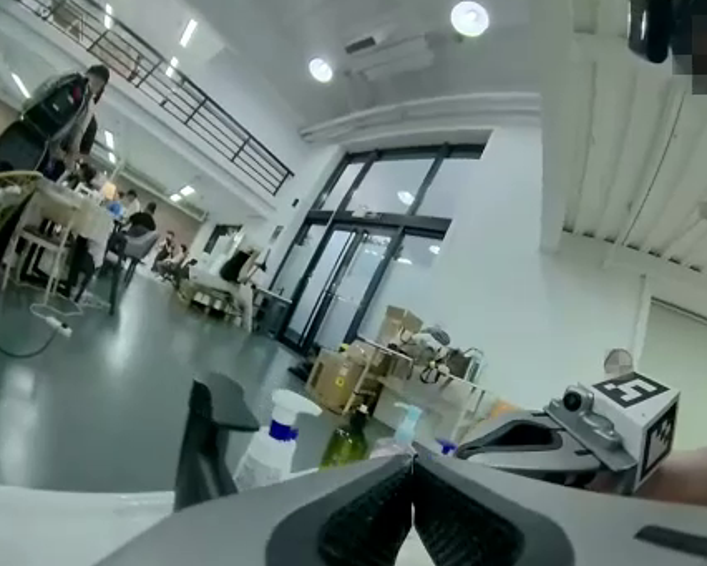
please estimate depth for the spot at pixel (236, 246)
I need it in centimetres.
565.2 cm
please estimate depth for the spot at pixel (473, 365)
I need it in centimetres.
159.7 cm
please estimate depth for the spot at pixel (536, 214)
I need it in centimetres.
239.8 cm
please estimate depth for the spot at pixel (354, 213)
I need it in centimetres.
463.6 cm
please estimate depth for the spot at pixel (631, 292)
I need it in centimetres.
150.0 cm
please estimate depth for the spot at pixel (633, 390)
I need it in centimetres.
11.6 cm
